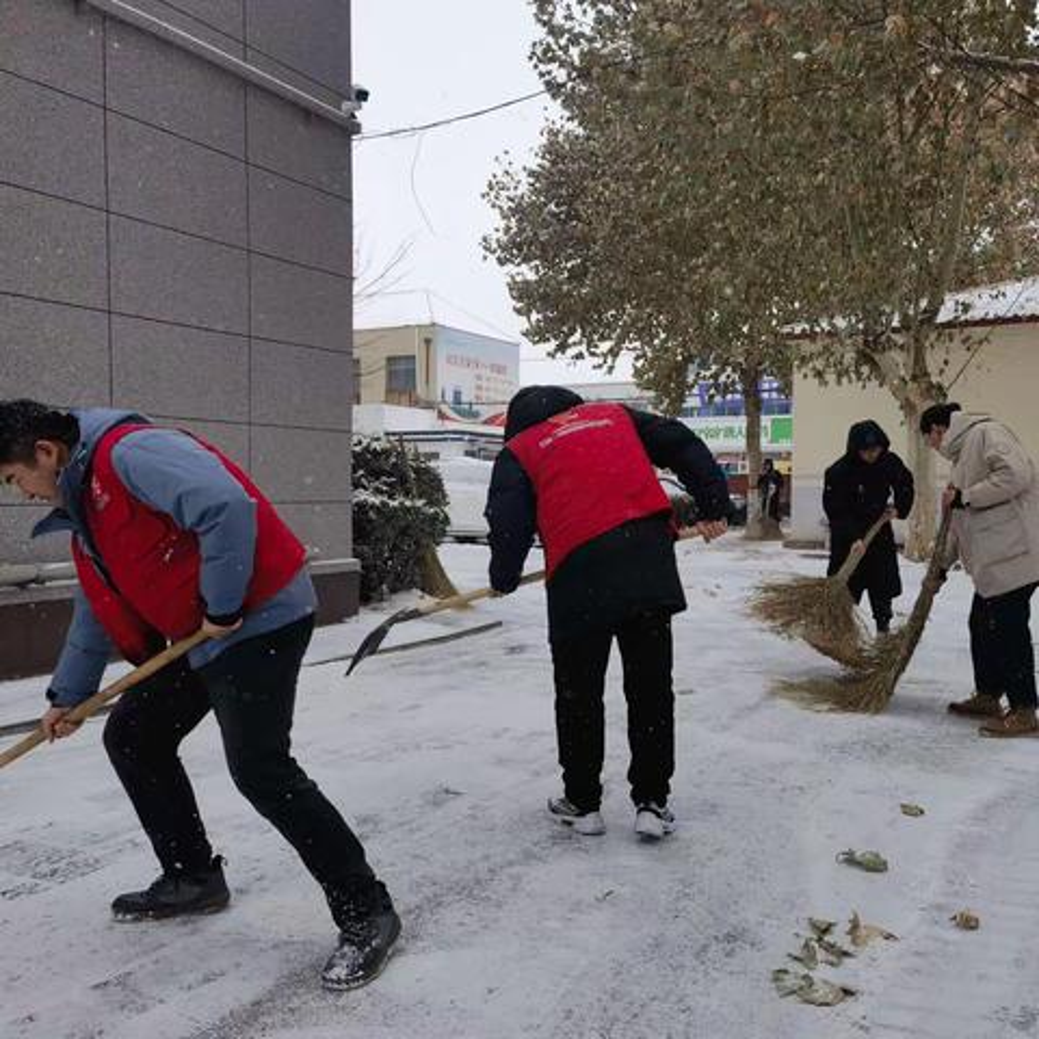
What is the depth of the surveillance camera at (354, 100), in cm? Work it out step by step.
Endpoints: (363, 86), (348, 116)
Actual size ≈ 29.2 cm
Size in the image = √((363 − 348)² + (116 − 86)²) = 34 px
Focal length ≈ 1030 px
Distance = focal length × actual size / size in the image = 1030 × 29.2 / 34 = 884.6 cm
